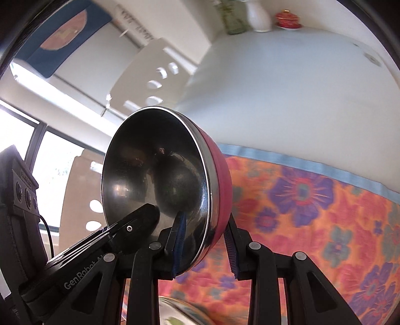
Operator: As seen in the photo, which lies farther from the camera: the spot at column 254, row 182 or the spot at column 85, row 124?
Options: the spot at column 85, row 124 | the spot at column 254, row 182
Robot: the spot at column 85, row 124
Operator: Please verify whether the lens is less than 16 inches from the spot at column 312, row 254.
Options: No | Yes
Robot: Yes
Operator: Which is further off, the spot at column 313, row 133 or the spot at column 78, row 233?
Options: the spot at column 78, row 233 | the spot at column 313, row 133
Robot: the spot at column 78, row 233
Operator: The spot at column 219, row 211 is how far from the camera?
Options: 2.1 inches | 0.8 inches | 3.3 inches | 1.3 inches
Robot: 3.3 inches
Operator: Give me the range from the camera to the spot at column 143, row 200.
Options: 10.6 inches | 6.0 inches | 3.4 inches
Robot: 6.0 inches
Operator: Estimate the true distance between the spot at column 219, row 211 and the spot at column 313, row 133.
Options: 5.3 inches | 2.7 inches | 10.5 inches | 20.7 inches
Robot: 10.5 inches
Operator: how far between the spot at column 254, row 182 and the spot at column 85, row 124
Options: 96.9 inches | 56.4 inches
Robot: 56.4 inches
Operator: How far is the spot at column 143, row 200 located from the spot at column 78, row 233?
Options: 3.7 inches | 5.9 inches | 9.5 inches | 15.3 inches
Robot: 15.3 inches
